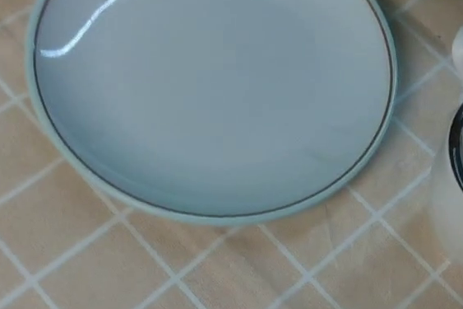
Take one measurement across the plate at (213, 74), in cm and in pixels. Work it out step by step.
True size ≈ 17.9 cm
Edge pixels: (26, 67), (395, 67)
Size in pixels = 395 − 26 = 369 px
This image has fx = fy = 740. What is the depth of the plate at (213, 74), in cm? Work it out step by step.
Distance from the camera = focal length × true size / size in pixels = 740 × 17.9 / 369 = 35.9 cm
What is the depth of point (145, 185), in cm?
33.6
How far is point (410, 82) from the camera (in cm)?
40.1
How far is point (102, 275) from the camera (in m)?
0.33
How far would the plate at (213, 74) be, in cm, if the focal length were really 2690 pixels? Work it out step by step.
Distance from the camera = focal length × true size / size in pixels = 2690 × 17.9 / 369 = 130.5 cm
